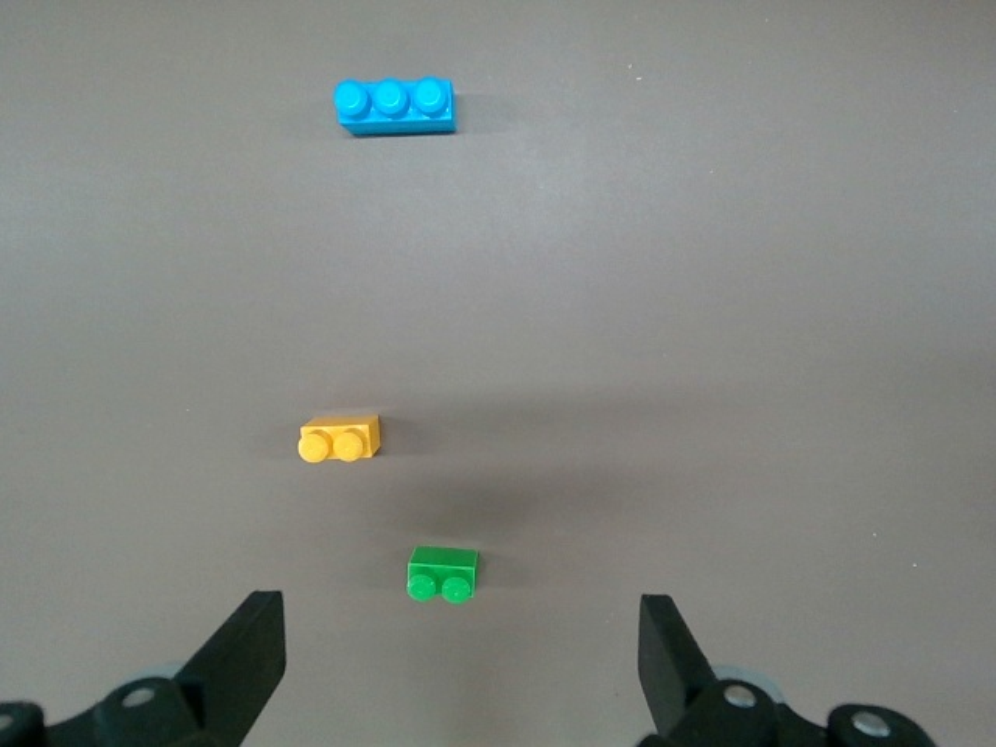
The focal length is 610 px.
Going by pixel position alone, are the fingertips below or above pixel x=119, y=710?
Above

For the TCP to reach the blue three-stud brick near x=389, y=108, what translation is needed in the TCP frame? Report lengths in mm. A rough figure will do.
Left by 82 mm, up by 253 mm, forward by 344 mm

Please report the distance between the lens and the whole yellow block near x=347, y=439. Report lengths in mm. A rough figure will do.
526 mm

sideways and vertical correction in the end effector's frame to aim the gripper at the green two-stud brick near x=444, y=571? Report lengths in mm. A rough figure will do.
Left by 45 mm, down by 151 mm

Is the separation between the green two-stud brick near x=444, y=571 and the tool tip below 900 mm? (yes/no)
Yes

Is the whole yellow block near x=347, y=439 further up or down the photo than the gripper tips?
Up

